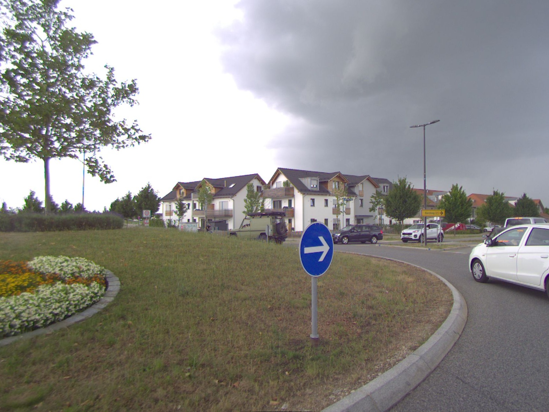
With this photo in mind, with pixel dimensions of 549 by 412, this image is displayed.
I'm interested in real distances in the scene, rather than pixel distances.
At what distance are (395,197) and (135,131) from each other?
3210cm

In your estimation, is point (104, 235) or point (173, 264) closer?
point (173, 264)

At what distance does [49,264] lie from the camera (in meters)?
4.99

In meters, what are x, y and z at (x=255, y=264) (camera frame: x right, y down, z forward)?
(-0.41, 1.19, 7.17)

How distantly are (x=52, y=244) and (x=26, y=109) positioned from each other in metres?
4.32

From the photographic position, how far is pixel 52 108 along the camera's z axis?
9.61 meters

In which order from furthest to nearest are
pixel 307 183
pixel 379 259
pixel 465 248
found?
pixel 307 183
pixel 465 248
pixel 379 259

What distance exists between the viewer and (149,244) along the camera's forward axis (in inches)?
304

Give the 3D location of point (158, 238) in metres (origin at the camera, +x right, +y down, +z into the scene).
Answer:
(-2.94, 0.79, 8.63)

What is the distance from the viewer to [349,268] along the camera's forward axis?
8240mm

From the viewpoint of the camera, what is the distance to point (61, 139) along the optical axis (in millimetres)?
9739

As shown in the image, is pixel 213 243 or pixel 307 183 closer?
pixel 213 243

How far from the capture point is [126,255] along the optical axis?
6.55 m

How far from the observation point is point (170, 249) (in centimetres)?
747

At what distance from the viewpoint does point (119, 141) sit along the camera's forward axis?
12356mm

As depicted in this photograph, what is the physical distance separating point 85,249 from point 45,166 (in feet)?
21.2

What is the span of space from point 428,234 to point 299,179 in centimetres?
2536

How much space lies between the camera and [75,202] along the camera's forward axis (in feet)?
257

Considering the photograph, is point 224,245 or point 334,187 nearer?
point 224,245

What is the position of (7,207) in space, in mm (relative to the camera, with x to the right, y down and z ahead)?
(-7973, 51, 10308)

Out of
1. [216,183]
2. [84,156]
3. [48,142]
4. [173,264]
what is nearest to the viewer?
[173,264]

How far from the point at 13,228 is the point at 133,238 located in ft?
11.7

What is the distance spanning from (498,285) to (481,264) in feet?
2.19
